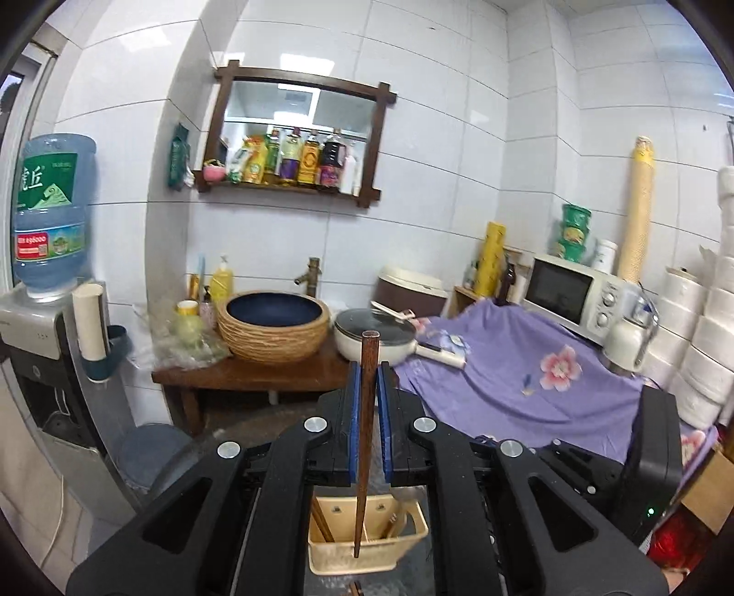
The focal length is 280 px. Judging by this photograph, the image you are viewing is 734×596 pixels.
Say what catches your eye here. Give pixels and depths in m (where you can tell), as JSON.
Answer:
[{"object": "woven-textured round basin", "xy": [274, 325]}, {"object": "beige plastic utensil holder", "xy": [367, 537]}, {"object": "purple flowered cloth", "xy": [527, 381], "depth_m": 0.853}, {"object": "wooden bench", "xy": [247, 374], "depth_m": 0.759}, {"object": "pale lidded pan", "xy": [394, 351], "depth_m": 0.870}]

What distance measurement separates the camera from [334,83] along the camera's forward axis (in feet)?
2.94

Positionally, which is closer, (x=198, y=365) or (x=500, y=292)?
(x=198, y=365)

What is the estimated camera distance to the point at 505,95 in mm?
1165

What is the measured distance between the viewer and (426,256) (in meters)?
1.32

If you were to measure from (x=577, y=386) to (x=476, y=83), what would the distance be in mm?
1486

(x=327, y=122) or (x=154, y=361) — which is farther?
(x=327, y=122)

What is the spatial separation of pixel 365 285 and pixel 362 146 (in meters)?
0.61

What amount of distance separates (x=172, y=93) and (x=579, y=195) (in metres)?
1.73

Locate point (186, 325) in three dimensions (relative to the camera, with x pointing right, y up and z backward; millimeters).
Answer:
(-560, -90, -751)

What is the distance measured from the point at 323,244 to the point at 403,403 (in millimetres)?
1109

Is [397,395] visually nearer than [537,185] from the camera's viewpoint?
Yes

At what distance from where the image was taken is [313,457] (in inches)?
2.68

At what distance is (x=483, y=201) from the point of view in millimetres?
1330

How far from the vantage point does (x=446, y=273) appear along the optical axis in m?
1.39

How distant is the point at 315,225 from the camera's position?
43.95 inches

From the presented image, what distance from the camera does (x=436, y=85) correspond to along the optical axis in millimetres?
1054

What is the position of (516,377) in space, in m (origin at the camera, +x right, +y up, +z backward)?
(0.536, -0.289, -0.878)
